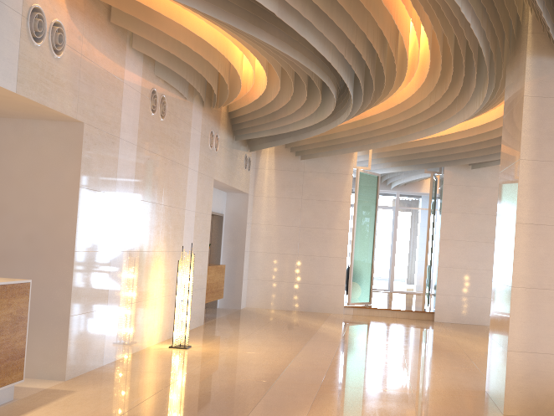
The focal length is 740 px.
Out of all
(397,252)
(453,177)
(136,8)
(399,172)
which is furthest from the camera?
(397,252)

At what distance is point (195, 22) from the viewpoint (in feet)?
29.4

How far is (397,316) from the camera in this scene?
664 inches

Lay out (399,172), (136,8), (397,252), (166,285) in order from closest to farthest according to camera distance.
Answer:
(136,8)
(166,285)
(399,172)
(397,252)

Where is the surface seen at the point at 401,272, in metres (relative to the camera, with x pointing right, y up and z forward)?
(4.09, -2.12, 24.16)

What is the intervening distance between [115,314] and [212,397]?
224cm

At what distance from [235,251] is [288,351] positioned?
258 inches

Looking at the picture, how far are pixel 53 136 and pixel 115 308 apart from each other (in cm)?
224

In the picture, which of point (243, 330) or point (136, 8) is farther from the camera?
point (243, 330)

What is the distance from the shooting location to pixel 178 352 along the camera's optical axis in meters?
9.88

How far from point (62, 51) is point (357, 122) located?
7757mm

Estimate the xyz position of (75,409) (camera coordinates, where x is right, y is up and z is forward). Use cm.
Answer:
(-169, -171, 642)

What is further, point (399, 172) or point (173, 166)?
point (399, 172)

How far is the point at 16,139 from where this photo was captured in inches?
309

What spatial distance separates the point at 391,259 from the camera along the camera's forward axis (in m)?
24.2

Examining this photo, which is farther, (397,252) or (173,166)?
(397,252)

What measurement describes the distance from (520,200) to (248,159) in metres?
10.2

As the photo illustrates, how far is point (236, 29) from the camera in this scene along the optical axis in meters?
7.74

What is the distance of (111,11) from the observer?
323 inches

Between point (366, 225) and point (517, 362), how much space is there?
419 inches

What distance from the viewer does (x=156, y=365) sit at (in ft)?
29.0

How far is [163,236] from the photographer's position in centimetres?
1064

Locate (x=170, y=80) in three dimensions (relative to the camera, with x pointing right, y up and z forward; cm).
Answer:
(-144, 172, 1038)
